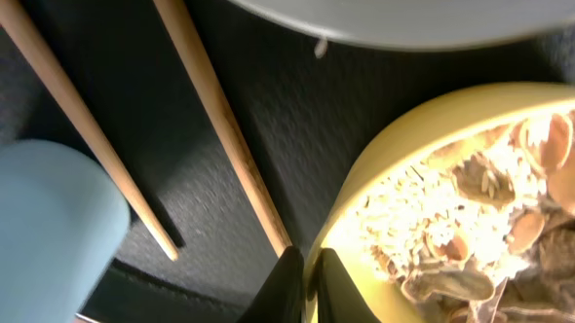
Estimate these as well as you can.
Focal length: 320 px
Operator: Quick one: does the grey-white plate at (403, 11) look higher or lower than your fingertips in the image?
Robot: higher
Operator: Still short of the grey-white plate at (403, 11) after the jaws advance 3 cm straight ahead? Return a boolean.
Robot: false
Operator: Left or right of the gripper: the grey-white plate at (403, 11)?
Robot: right
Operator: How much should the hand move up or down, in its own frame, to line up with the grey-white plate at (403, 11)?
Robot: up 6.9 cm
